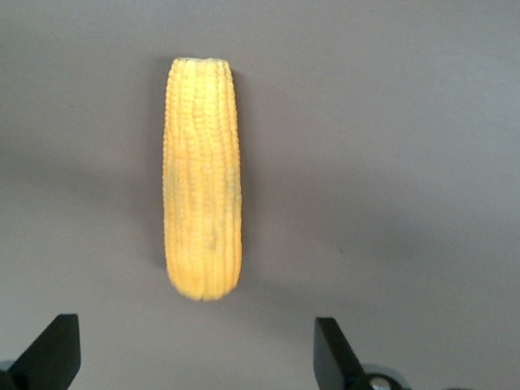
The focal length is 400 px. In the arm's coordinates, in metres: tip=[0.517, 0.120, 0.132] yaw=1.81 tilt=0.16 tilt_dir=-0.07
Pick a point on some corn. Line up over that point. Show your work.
Corn: at (202, 200)
Spot straight below the gripper: (214, 242)
Offset right in the image ≈ -0.007 m
Offset up in the image ≈ 0.026 m
Image right, in the arm's axes = (cos(yaw), sin(yaw)) = (cos(1.81), sin(1.81)) = (-0.237, 0.972)
Image up, in the arm's axes = (-sin(yaw), cos(yaw)) = (-0.972, -0.237)
Move = offset right × image right + offset up × image up = -0.007 × (-0.237, 0.972) + 0.026 × (-0.972, -0.237) = (-0.024, -0.013) m
Target = tip + move = (0.517, 0.120) + (-0.024, -0.013) = (0.493, 0.107) m
Distance to move = √((-0.024)² + (-0.013)²) = 0.027 m
Already lined up (within 0.02 m)? 0.027 ≥ 0.02, so no
